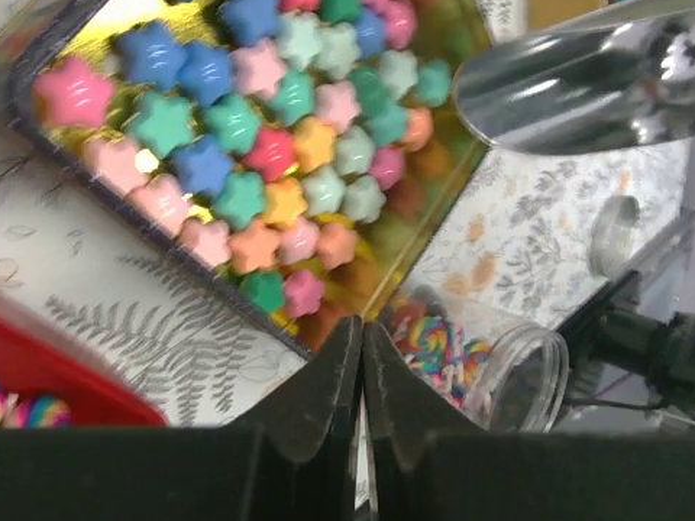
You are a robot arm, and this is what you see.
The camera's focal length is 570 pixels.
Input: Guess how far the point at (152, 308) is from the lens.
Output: roughly 239 mm
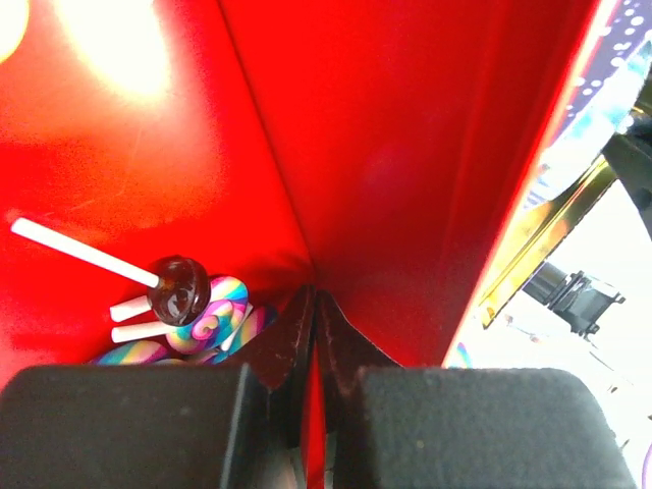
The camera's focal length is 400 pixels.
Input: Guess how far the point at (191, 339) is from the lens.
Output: roughly 109 mm
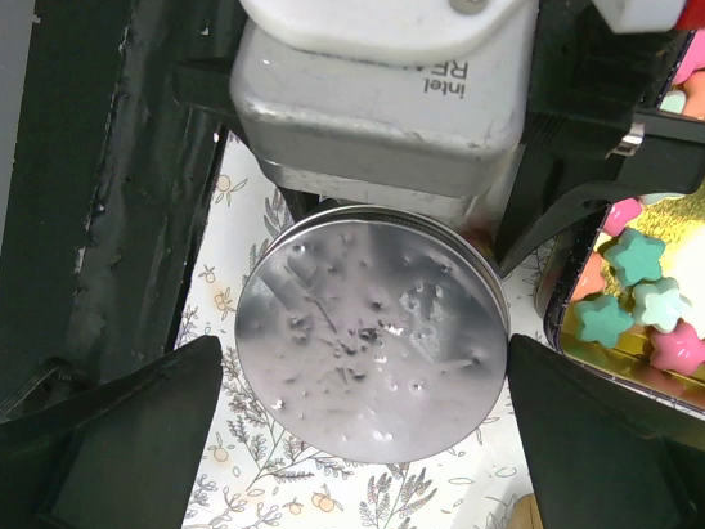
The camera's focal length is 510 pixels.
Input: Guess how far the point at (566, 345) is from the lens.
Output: roughly 211 mm
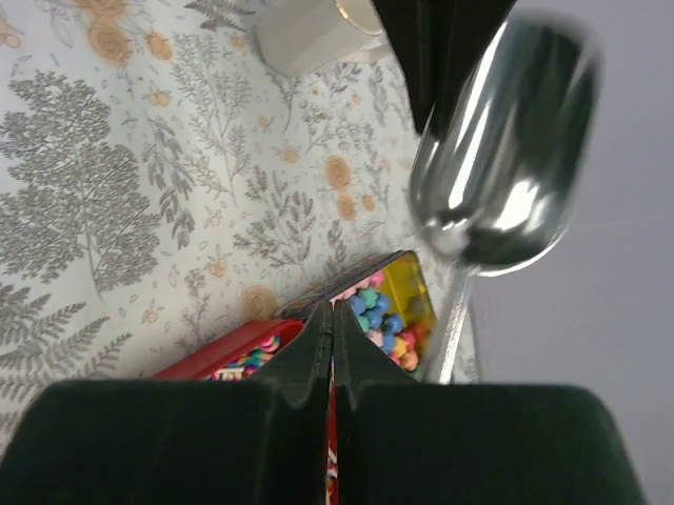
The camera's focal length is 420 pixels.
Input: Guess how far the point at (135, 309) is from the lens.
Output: roughly 300 mm
